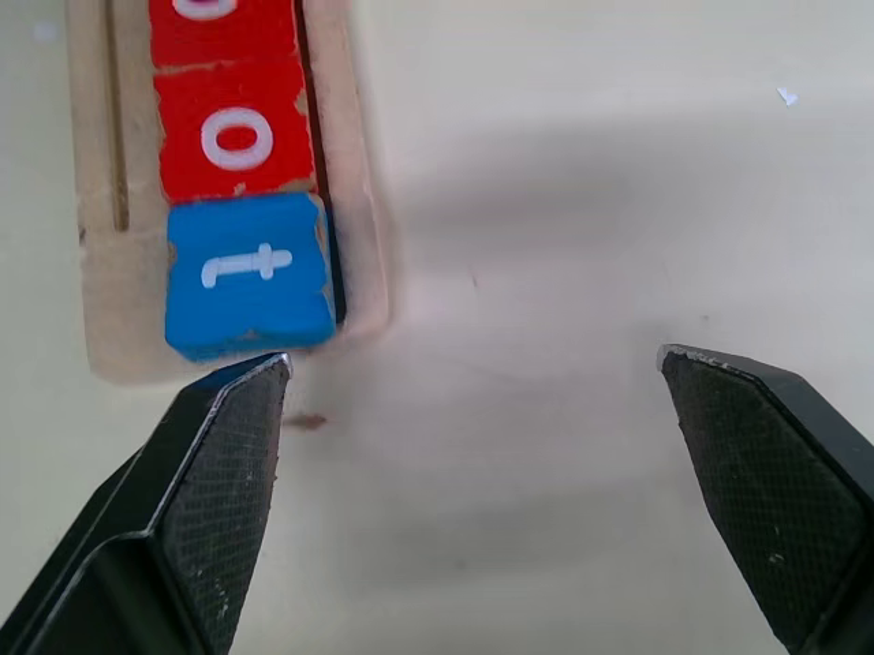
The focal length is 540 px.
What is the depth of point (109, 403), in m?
0.11
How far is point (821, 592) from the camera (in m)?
0.06
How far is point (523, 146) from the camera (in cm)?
13.2
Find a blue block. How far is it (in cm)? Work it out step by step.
Location: (250, 287)
Opposite edges: (169, 284), (329, 268)
Apparent size = √((329 - 169)² + (284 - 268)²) = 161 px
Actual size ≈ 3.1 cm
Depth = focal length × actual size / apparent size = 540 × 3.1 / 161 = 10.4 cm
